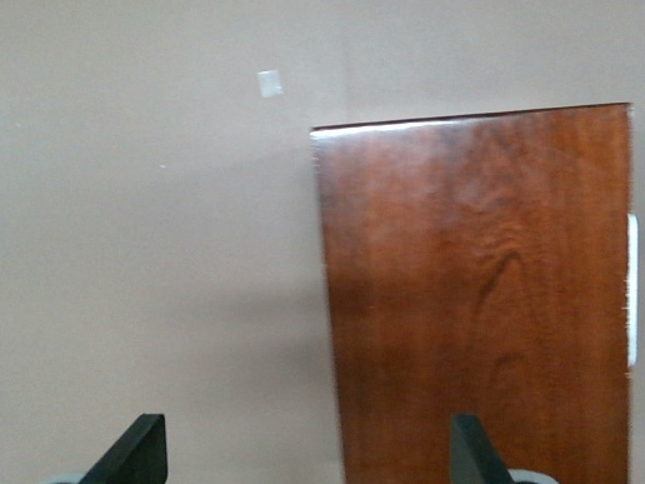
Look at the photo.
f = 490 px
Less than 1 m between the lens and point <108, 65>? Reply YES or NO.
YES
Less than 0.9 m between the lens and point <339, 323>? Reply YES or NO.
YES
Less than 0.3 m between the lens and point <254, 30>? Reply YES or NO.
NO
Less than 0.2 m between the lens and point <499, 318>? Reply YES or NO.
NO
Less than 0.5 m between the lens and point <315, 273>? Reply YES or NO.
NO
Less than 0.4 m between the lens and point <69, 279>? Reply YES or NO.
NO
